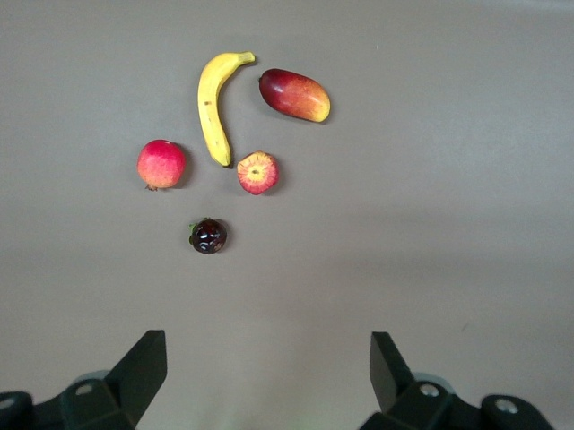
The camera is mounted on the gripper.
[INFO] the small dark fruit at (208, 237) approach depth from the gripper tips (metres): 0.421
